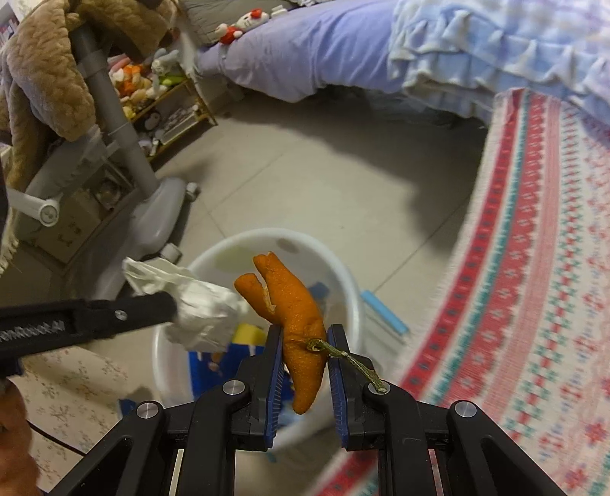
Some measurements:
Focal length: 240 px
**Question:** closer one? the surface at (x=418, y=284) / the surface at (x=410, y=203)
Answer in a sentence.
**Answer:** The surface at (x=418, y=284) is in front.

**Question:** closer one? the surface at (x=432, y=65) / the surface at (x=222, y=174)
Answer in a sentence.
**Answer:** The surface at (x=432, y=65) is in front.

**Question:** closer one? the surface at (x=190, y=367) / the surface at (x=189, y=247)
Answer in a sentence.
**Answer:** The surface at (x=190, y=367) is in front.

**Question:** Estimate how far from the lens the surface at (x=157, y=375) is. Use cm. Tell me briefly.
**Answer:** Maybe 18.5 cm.

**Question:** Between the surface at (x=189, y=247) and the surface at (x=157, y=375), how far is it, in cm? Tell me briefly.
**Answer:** Around 68.6 cm.

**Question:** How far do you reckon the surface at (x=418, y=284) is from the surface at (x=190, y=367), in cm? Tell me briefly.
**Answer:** Close to 44.6 cm.

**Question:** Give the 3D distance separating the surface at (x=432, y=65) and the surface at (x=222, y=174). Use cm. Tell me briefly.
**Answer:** ~91.4 cm

